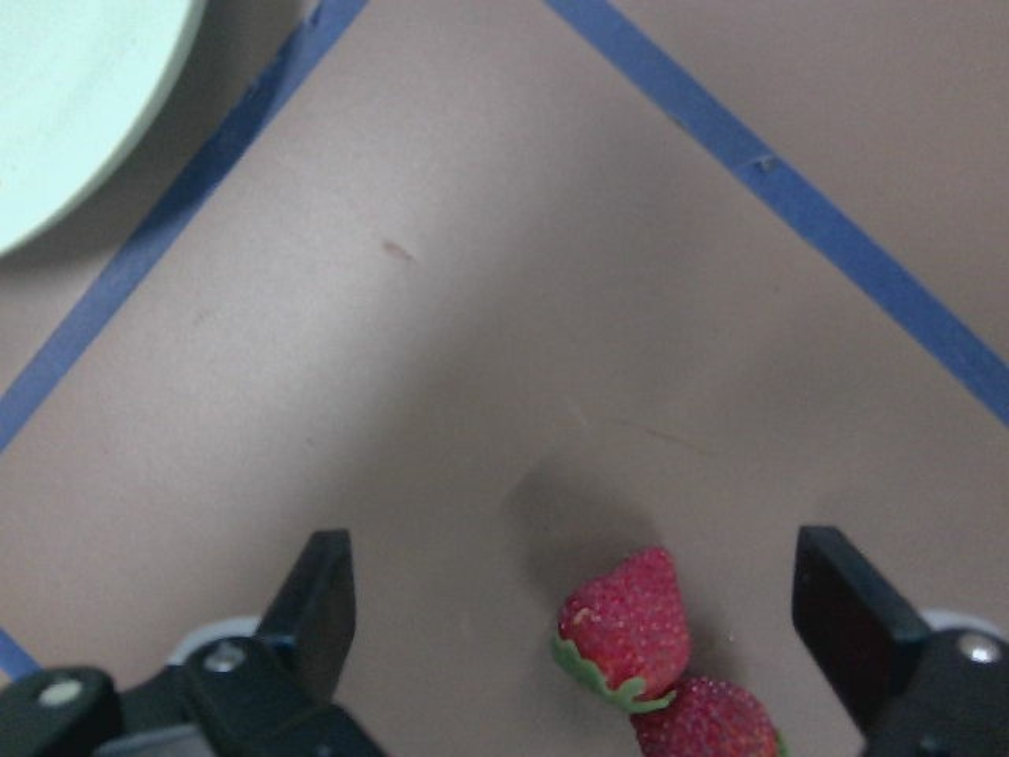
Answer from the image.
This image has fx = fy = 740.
The actual distance between the plate near (x=89, y=67) and the red strawberry near (x=621, y=639) is close to eighteen centimetres.
To grasp the red strawberry near (x=621, y=639), the gripper must open about three centimetres.
The plate appears at a camera distance of eighteen centimetres.
Along the camera's viewing axis, the red strawberry near (x=621, y=639) is sixteen centimetres out.
